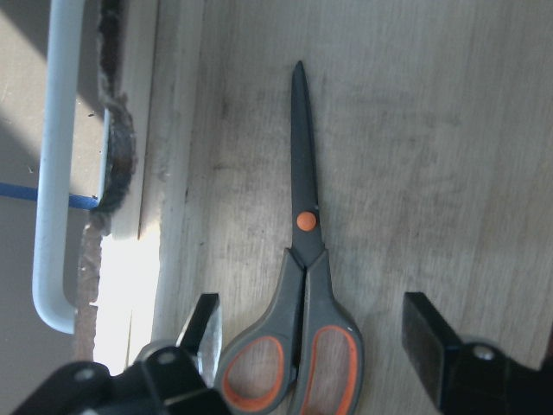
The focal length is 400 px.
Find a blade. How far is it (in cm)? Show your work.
Pixel: (308, 245)
Opposite edges: (307, 91), (307, 265)
Size in the image = 265 − 91 = 174 px
True size ≈ 8.9 cm
Depth = focal length × true size ÷ size in the image = 400 × 8.9 ÷ 174 = 20.5 cm
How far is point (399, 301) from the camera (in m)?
0.217
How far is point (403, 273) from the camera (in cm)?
21.5
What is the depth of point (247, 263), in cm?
21.6
